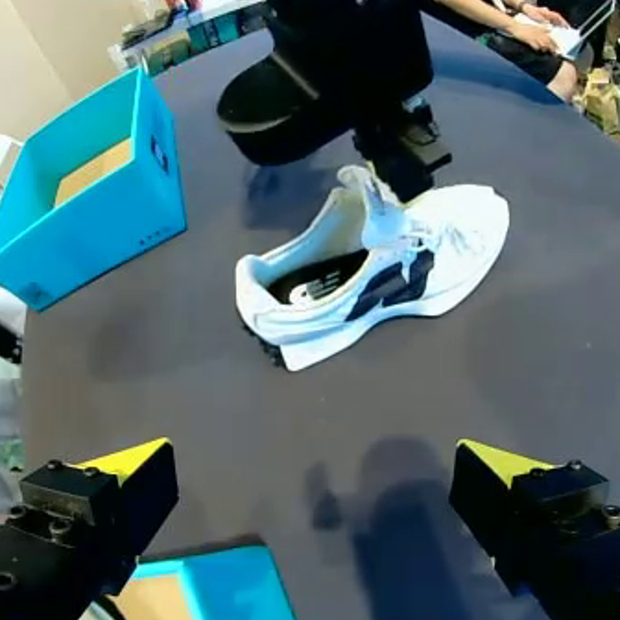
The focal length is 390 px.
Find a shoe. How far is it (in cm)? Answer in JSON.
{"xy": [377, 261], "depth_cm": 31.0}
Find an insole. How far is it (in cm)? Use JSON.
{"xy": [318, 279], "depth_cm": 37.6}
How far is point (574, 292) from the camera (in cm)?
35.1
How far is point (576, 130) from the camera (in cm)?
46.1
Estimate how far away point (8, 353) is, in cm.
133.6
